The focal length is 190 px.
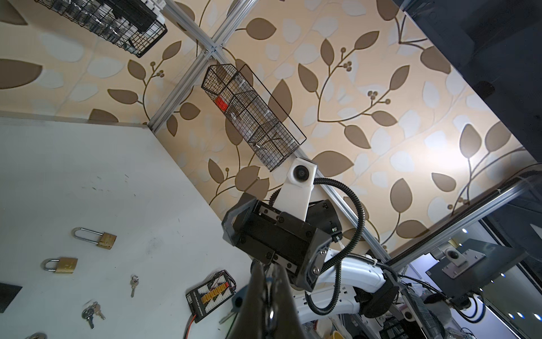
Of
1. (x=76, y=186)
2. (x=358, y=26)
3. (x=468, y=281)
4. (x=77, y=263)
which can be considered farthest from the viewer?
(x=358, y=26)

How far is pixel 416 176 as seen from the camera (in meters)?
0.658

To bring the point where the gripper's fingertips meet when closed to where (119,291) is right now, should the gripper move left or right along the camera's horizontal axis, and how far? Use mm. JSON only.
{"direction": "left", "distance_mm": 306}

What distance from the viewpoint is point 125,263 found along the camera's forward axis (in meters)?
0.422

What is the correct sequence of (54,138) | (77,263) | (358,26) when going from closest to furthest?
1. (77,263)
2. (54,138)
3. (358,26)

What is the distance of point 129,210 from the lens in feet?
1.659

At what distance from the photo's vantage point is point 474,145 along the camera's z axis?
0.611 m

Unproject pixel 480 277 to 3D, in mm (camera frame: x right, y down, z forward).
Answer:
(576, 277, 516)

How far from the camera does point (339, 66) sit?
2.193 feet

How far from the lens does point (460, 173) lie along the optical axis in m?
0.629

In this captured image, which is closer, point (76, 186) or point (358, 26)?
point (76, 186)

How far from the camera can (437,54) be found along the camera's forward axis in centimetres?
60.5

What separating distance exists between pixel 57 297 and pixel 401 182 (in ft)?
2.990

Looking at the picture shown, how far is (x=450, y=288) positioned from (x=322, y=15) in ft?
3.008

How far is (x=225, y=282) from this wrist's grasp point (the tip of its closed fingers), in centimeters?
56.8

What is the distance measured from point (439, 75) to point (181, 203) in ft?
3.114

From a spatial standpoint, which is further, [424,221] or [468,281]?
[424,221]

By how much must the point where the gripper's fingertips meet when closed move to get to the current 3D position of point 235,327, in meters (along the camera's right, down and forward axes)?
(-0.010, -0.004, -0.034)

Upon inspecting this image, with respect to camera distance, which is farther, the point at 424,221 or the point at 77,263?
the point at 424,221

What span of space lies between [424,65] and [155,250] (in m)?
0.960

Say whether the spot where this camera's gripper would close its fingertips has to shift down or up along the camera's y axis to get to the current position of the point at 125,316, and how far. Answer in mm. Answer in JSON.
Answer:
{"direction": "down", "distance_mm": 217}

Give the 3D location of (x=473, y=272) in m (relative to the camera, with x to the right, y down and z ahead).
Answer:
(0.593, 0.281, 0.551)

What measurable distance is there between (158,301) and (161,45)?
26.66 inches

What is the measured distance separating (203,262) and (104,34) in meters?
0.553

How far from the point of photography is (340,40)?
658 millimetres

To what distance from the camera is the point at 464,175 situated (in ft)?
2.058

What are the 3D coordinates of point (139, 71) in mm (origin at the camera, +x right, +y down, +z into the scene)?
(-427, -299, 614)
